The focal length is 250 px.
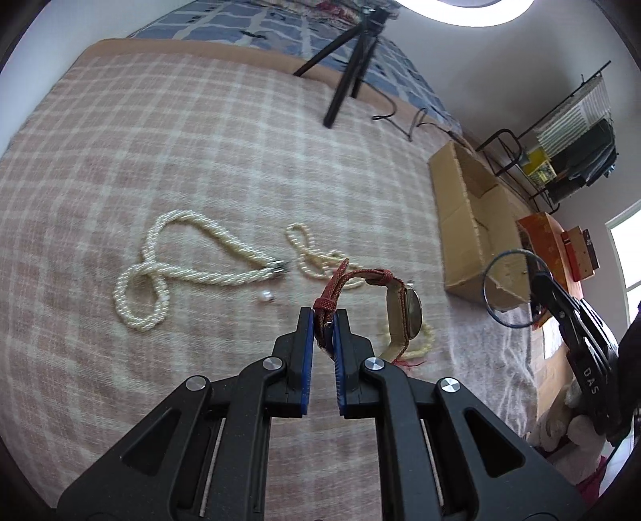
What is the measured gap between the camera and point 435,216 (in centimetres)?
33.3

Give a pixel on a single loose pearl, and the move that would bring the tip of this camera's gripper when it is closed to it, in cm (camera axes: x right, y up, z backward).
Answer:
(265, 297), offset (-4.3, 0.0, -5.7)

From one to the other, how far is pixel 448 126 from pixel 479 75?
1.337 m

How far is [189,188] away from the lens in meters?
0.195

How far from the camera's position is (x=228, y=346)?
164 mm

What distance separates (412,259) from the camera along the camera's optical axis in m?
0.277

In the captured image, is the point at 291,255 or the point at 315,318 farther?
the point at 291,255

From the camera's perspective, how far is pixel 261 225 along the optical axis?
0.213m

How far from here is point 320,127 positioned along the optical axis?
0.304 m

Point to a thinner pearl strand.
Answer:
[313, 257]

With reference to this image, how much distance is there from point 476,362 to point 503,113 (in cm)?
224.0

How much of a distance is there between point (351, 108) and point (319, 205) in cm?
23.0

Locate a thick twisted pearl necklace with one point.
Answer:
(160,273)

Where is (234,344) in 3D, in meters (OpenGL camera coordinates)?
(-0.064, -0.067, -0.166)

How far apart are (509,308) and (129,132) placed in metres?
0.552

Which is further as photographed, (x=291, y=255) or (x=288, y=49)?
(x=288, y=49)

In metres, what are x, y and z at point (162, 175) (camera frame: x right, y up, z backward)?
(-0.146, 0.071, -0.186)

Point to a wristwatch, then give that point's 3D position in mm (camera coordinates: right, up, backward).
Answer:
[405, 317], at (45, -35, -126)

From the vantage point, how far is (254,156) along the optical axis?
23.8 cm

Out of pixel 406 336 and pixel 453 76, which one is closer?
pixel 406 336

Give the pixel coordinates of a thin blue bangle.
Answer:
(509, 289)

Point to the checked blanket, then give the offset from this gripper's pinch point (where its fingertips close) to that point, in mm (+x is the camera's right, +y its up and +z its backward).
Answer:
(200, 160), offset (-117, 125, -78)

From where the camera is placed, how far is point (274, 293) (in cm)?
19.5
